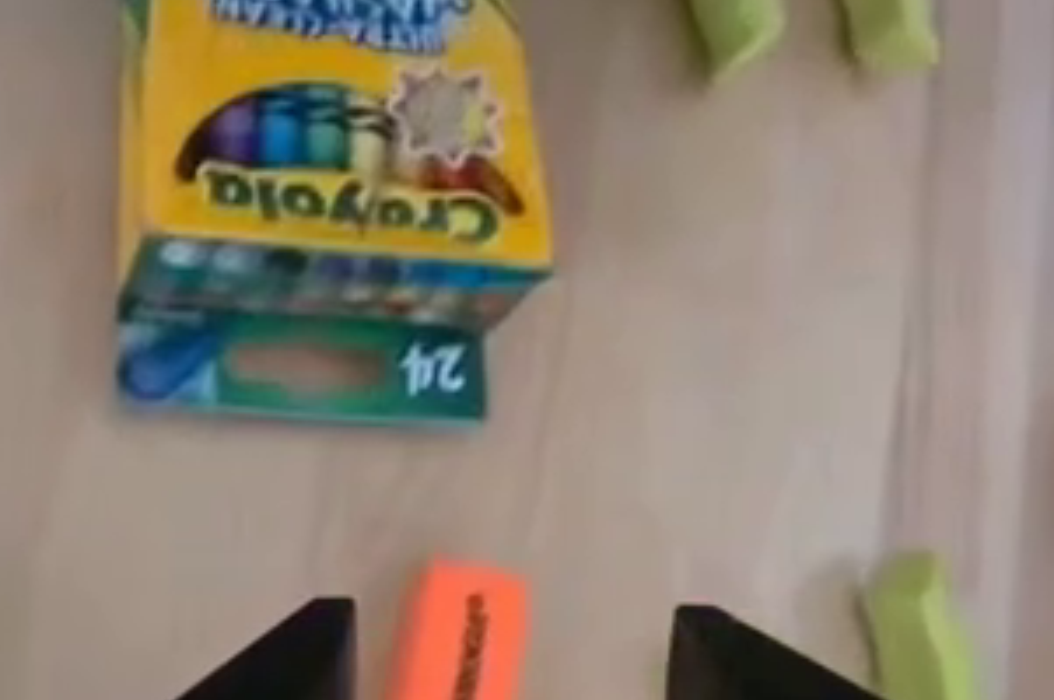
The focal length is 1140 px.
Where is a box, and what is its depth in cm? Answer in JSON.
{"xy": [334, 197], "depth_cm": 19.0}
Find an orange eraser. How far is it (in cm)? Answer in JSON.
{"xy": [456, 666], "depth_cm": 21.1}
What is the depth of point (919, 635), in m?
0.250
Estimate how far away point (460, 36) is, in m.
0.208
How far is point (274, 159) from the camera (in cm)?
18.7
